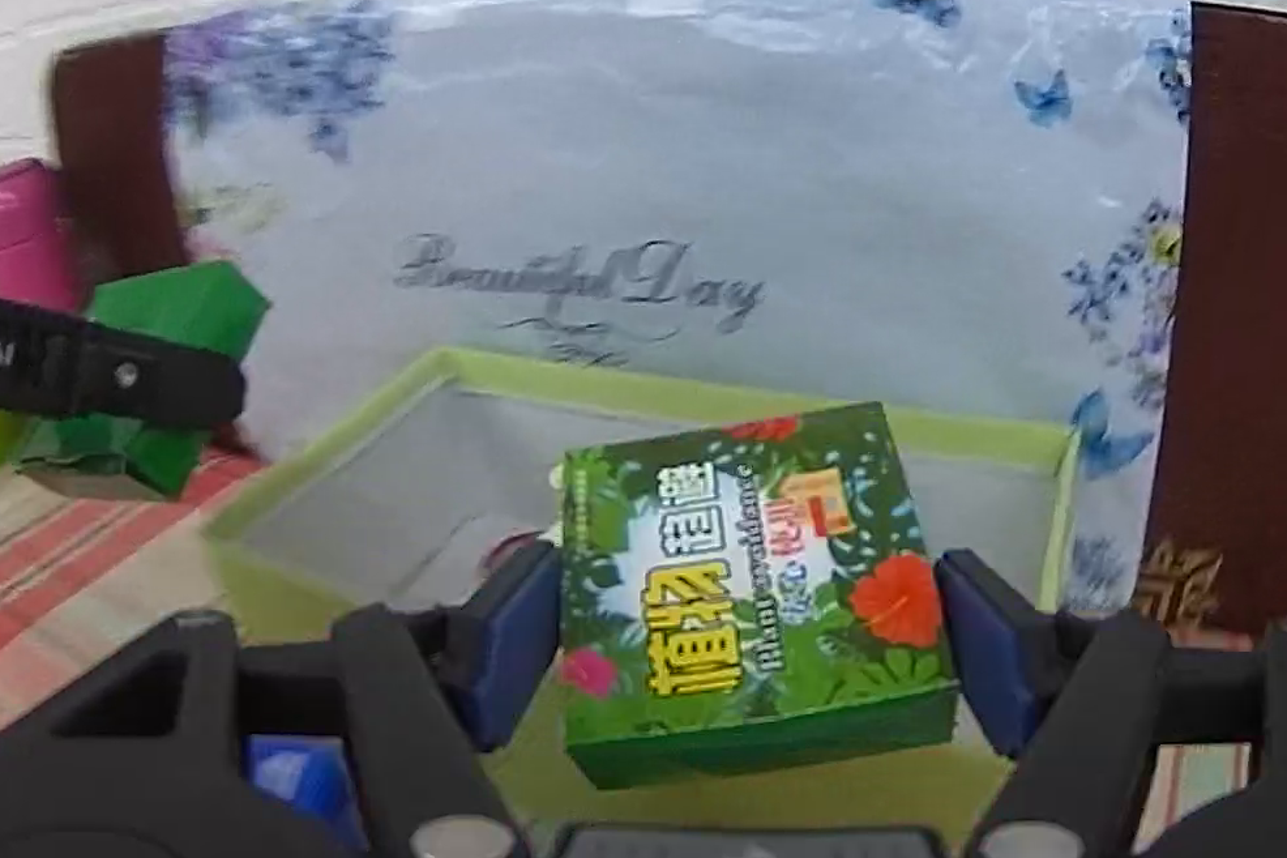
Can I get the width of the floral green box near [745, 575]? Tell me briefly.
Probably around 5.3 centimeters.
